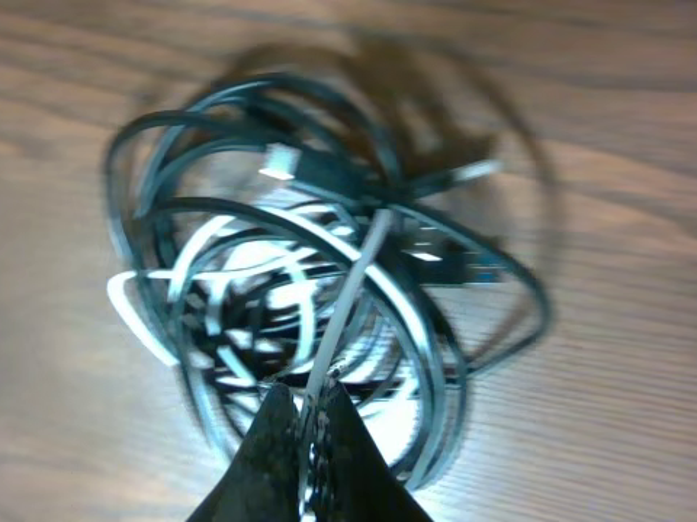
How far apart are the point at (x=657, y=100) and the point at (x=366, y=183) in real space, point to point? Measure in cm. About 9.4cm.
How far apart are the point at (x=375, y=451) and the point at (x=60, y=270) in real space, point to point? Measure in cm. About 20.1cm.
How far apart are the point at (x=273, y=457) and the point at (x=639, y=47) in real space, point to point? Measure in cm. About 16.2cm.
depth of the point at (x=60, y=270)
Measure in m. 0.209m or so.
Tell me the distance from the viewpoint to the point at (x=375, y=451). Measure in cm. About 6.7cm from the camera.
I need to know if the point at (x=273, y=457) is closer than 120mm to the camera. yes
